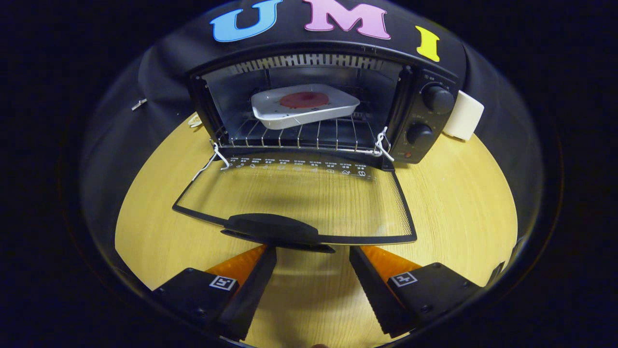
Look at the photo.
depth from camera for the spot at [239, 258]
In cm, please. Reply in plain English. In this image, the depth of the spot at [239, 258] is roughly 10.5 centimeters.
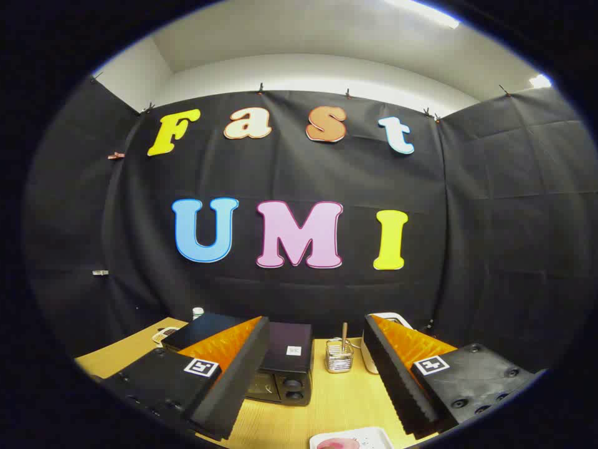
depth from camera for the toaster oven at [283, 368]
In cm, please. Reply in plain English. In this image, the depth of the toaster oven at [283, 368] is roughly 28.0 centimeters.
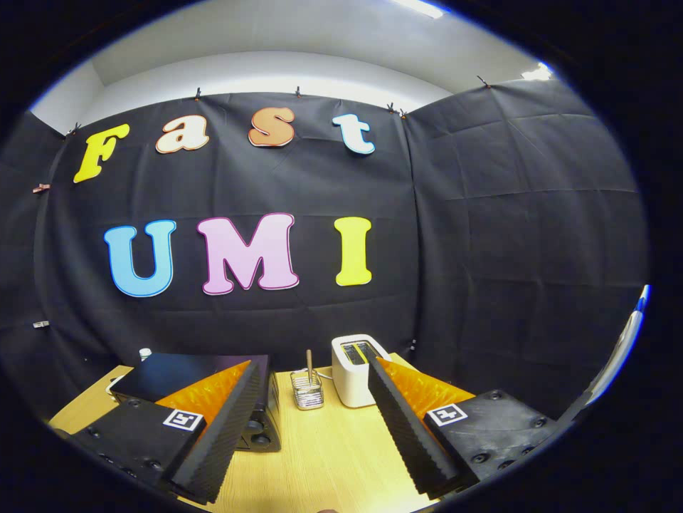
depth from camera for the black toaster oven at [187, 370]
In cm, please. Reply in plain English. In this image, the depth of the black toaster oven at [187, 370] is roughly 35.7 centimeters.
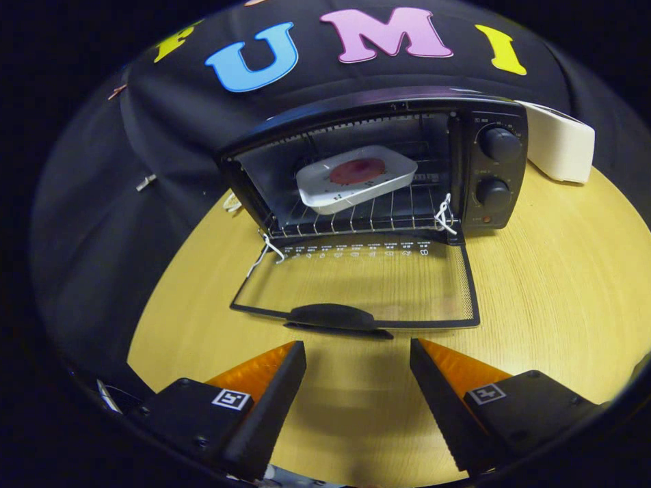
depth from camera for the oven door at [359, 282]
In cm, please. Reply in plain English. In this image, the depth of the oven door at [359, 282] is roughly 26.0 centimeters.
